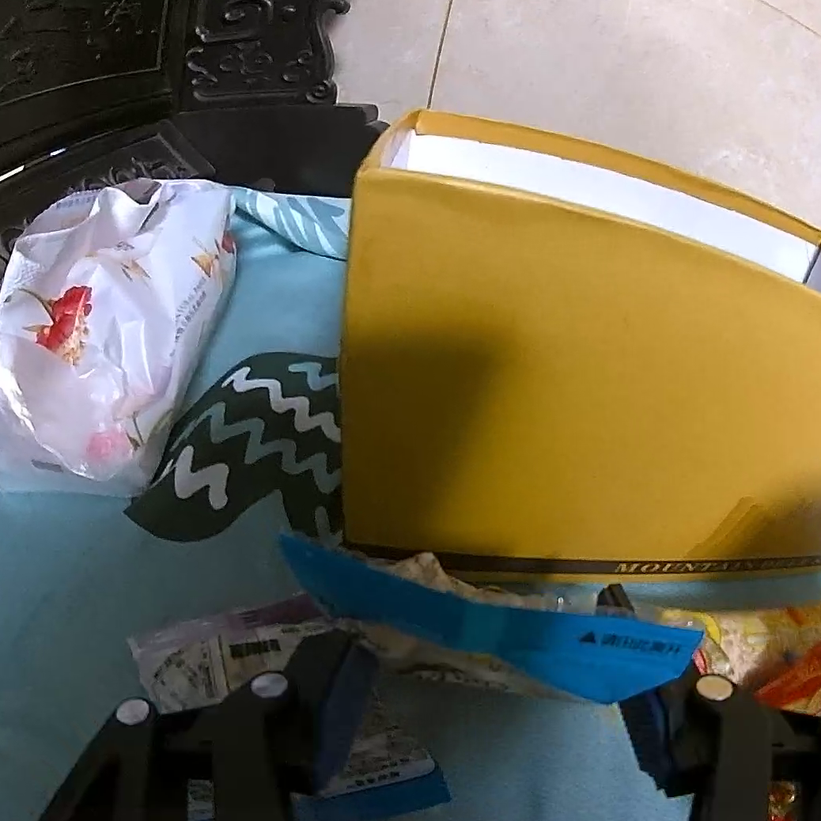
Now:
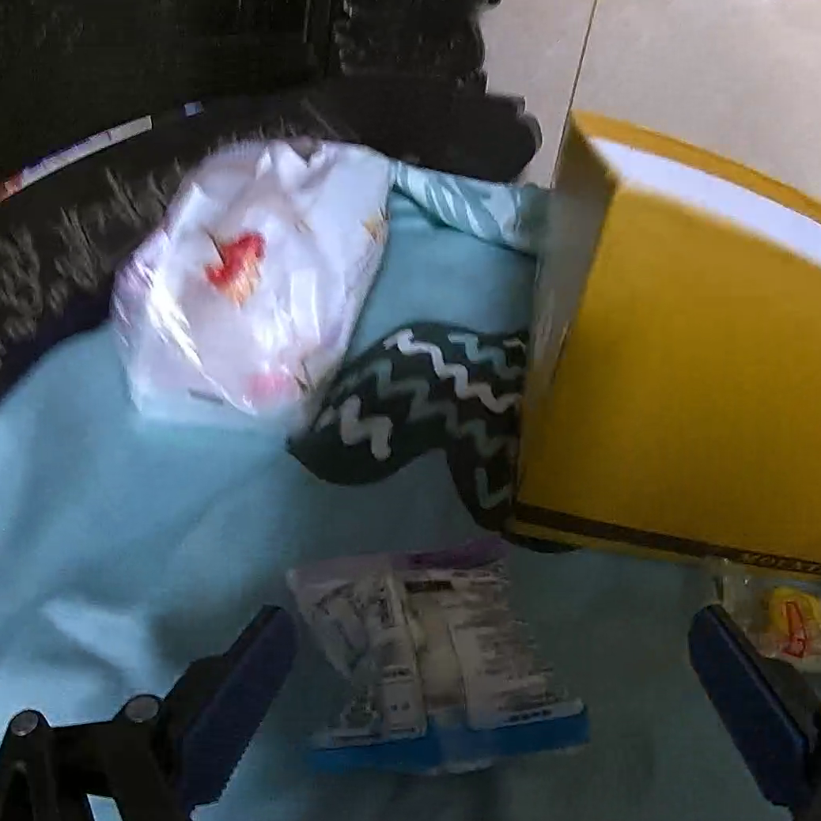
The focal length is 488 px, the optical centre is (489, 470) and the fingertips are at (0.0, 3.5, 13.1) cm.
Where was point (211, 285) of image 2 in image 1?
[43, 347]
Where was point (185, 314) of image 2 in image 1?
[18, 383]
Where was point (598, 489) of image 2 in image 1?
[423, 516]
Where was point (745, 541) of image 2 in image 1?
[619, 550]
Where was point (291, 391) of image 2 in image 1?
[125, 450]
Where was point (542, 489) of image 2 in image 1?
[364, 525]
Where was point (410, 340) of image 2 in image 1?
[246, 377]
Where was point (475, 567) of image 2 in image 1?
[308, 620]
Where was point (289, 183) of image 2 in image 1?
[125, 229]
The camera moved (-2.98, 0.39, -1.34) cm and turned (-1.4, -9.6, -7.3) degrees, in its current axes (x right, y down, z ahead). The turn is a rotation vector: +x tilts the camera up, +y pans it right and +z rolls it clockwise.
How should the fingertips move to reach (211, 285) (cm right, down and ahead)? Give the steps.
Match in image 1: (43, 347)
Lens distortion: too large to triangulate
Depth by eye: about 15.8 cm
Right of the camera: about -10.8 cm
Down from the camera: about -7.3 cm
From the fingertips = (right, down, depth) - fingertips = (-10.8, -7.3, 15.8) - (0.0, 3.5, 13.1) = (-10.8, -10.8, 2.7) cm
Is that point where the fingertips would close? no
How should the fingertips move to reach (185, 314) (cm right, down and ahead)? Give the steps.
Match in image 1: (18, 383)
Lens distortion: too large to triangulate
Depth by eye: about 15.1 cm
Right of the camera: about -11.5 cm
Down from the camera: about -5.9 cm
From the fingertips = (right, down, depth) - fingertips = (-11.5, -5.9, 15.1) - (0.0, 3.5, 13.1) = (-11.5, -9.4, 2.0) cm
Is that point where the fingertips would close? no
